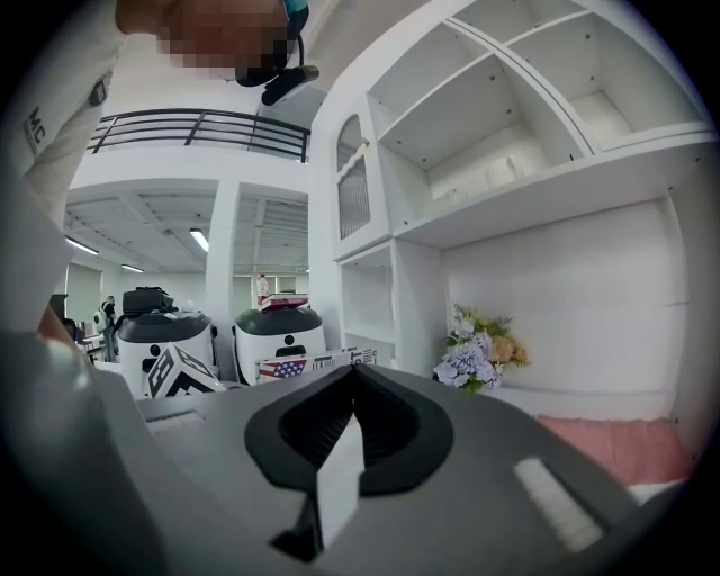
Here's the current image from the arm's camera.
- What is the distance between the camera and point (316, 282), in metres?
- Estimated at 1.50 metres.
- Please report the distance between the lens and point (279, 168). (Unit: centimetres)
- Looks like 159 centimetres.
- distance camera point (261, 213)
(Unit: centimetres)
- The camera is 222 centimetres from point (261, 213).
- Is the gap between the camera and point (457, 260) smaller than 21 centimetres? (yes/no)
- no
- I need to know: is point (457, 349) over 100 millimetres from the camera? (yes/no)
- yes
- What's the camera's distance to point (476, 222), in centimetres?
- 32 centimetres, roughly.
